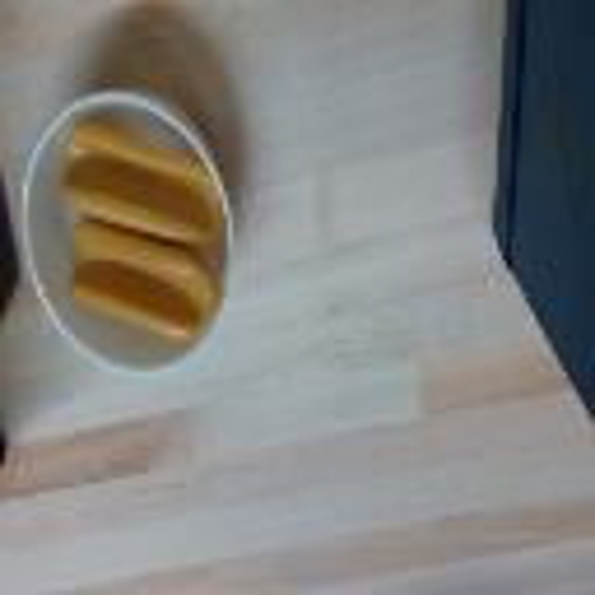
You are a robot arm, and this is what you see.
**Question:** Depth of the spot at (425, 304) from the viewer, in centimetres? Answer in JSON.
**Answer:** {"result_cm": 35.8}

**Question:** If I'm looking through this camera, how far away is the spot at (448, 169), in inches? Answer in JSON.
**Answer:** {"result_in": 13.0}

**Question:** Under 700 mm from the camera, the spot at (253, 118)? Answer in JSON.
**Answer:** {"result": true}

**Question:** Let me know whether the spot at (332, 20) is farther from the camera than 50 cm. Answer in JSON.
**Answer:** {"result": false}

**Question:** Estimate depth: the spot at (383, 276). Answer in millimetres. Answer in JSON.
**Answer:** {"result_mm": 354}

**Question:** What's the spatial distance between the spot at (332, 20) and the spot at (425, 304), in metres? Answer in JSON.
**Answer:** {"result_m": 0.139}

